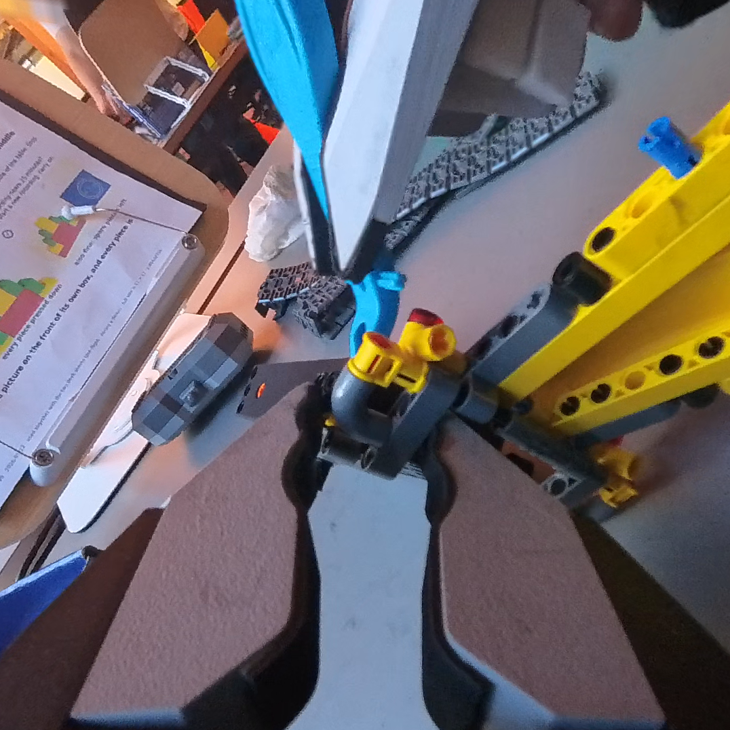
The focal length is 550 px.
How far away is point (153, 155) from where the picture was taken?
482 millimetres

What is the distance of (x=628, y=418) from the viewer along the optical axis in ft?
0.415

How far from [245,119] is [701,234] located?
2345 millimetres

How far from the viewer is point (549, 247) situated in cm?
25.7

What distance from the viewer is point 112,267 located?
425 mm

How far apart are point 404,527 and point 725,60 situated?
0.240 metres

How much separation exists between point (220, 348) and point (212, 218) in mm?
147

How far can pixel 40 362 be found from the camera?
1.255ft

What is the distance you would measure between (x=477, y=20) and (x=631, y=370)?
0.080 meters

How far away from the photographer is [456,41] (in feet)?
0.393

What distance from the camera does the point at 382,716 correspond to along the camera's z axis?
15.8 cm

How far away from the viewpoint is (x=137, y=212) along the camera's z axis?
451 millimetres

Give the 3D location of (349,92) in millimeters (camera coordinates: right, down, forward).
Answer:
(-3, -55, 127)

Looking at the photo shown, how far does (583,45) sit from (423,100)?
4.9cm

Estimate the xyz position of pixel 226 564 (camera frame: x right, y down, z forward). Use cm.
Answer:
(-2.1, 3.1, 8.0)

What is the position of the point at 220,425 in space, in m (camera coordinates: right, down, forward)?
(-0.101, 0.046, 0.382)

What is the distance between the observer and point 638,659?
0.209 feet
